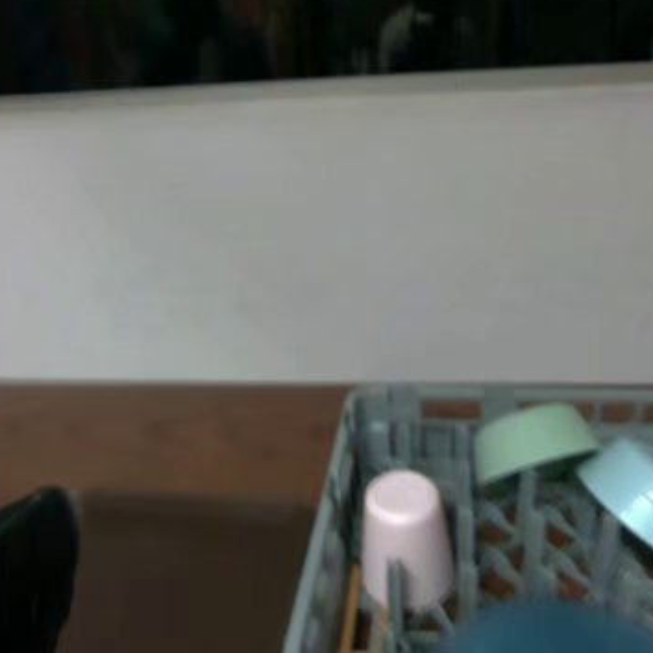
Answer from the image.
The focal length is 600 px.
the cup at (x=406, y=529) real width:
0.064 m
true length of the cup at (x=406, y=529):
0.102 m
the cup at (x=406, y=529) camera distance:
0.434 m
